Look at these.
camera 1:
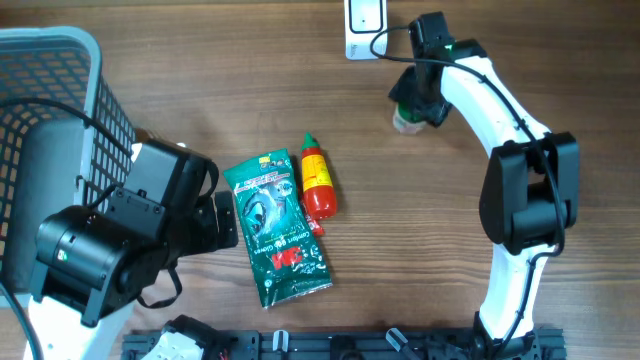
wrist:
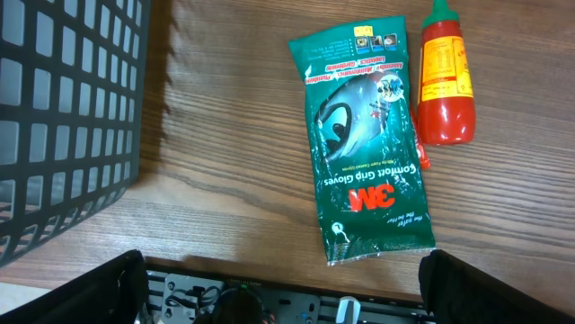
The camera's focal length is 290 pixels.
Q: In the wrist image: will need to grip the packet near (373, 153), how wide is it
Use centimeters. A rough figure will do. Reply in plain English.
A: The physical width of the packet near (373, 153) comes out to 13 cm.
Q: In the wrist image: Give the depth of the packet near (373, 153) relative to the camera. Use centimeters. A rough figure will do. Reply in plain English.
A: The estimated depth of the packet near (373, 153) from the camera is 36 cm.
